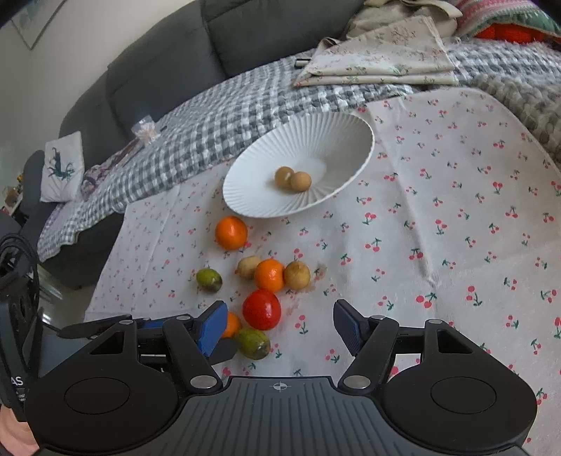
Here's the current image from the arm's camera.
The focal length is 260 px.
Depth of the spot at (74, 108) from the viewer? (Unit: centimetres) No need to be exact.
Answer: 98 cm.
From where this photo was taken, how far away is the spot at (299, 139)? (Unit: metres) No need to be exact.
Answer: 0.39 m.
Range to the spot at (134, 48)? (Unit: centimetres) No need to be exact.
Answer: 79 cm.
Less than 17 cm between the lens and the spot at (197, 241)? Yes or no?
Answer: No.
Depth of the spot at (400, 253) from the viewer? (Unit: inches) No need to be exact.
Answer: 9 in.
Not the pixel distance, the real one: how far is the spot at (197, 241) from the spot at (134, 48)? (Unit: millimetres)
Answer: 1100 mm.
